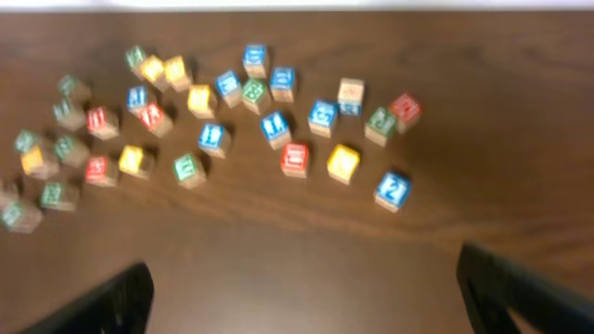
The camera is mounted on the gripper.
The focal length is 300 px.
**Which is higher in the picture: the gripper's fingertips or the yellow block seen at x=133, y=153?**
The yellow block seen at x=133, y=153 is higher in the picture.

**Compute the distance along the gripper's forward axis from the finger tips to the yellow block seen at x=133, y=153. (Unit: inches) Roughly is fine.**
Close to 12 inches.

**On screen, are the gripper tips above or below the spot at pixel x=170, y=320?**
In the photo, the gripper tips are above the spot at pixel x=170, y=320.

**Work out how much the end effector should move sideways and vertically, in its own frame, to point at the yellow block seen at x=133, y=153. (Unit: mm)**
Move the gripper 228 millimetres left and 88 millimetres down.

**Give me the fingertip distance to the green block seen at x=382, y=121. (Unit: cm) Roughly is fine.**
Looks like 32 centimetres.

